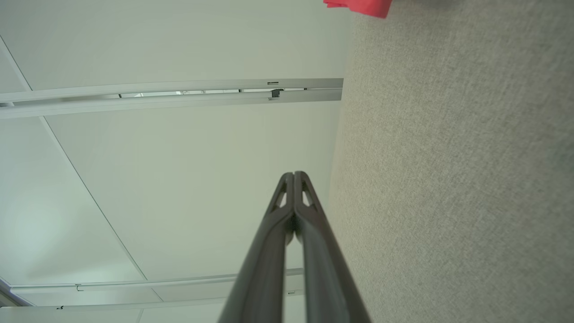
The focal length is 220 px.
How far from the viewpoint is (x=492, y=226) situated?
0.125 metres

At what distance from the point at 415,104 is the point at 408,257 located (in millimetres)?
141

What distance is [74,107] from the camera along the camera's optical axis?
23.84 inches

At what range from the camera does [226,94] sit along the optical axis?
630 millimetres

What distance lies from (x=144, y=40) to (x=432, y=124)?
26.29 inches

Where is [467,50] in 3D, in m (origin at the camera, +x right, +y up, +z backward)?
(0.115, 0.070, -0.134)

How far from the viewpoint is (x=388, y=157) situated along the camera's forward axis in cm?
23.0

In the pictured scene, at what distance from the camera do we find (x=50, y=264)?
90.9cm

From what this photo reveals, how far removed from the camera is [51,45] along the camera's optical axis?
0.529 meters

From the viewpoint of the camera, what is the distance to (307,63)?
62.2 cm

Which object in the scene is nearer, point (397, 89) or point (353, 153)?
point (397, 89)

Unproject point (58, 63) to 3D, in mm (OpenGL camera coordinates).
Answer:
(-600, 259, -550)

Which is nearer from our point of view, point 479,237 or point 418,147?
point 479,237

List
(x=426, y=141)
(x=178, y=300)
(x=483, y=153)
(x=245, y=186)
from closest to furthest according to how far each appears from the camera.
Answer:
(x=483, y=153), (x=426, y=141), (x=245, y=186), (x=178, y=300)

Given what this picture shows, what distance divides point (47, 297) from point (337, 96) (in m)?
1.624

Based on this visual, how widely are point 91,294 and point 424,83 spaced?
1515mm

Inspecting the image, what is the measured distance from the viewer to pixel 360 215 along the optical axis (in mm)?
307

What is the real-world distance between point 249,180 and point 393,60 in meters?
0.637

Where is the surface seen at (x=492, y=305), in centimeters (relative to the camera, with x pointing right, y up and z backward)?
(12.6, -8.8, -12.6)

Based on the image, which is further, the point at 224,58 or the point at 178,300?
the point at 178,300

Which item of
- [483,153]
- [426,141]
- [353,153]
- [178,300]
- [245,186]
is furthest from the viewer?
[178,300]

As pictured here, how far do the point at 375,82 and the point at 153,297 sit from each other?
1.345 meters

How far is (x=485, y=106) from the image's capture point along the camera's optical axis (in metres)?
0.125
